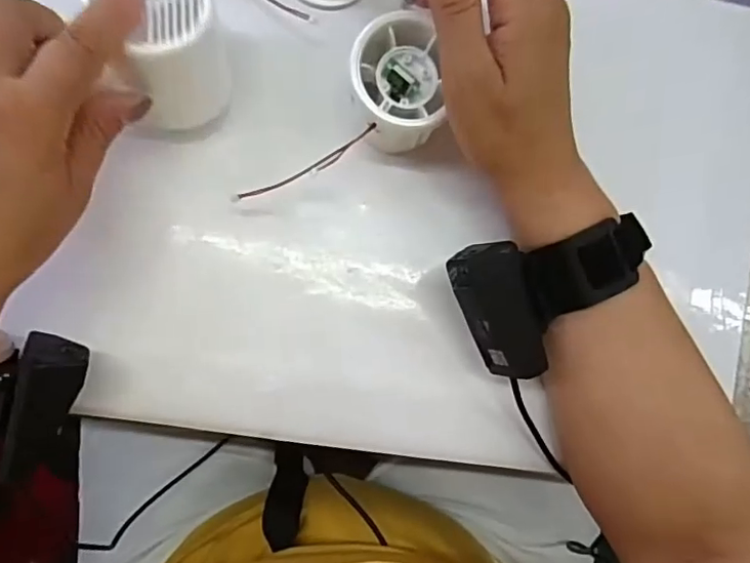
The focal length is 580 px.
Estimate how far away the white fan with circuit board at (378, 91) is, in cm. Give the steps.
Opposite edges: (384, 14), (411, 150)
Physical size ≈ 7.3 cm
Apparent size = √((411 − 384)² + (150 − 14)²) = 139 px
Depth = focal length × physical size / apparent size = 580 × 7.3 / 139 = 30.5 cm
